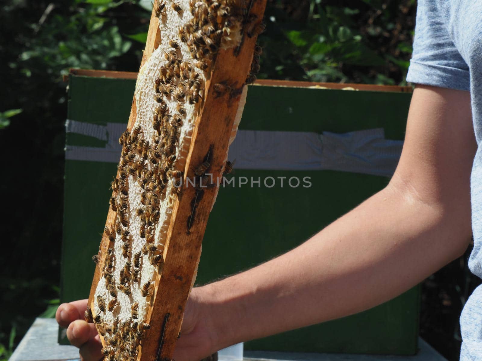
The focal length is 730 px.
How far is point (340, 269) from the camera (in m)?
0.785
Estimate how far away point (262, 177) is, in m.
1.017
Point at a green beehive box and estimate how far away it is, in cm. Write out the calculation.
Pixel: (242, 207)
Edges: (66, 146), (418, 288)
Span in pixels = √((418 - 66)² + (288 - 146)²) = 380 px
True span ≈ 53.0 cm
Depth = focal length · true span / span in pixels = 730 · 53.0 / 380 = 101.8 cm
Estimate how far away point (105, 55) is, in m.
1.282
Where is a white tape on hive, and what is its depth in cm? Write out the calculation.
Pixel: (273, 149)
Edges: (68, 146), (398, 154)
Span in pixels = √((398 - 68)² + (154 - 146)²) = 330 px
True span ≈ 45.9 cm
Depth = focal length · true span / span in pixels = 730 · 45.9 / 330 = 101.5 cm
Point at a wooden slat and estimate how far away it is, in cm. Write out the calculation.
Pixel: (258, 83)
Edges: (70, 71), (412, 90)
Span in pixels = √((412 - 70)² + (90 - 71)²) = 343 px
True span ≈ 48.6 cm
Depth = focal length · true span / span in pixels = 730 · 48.6 / 343 = 103.4 cm
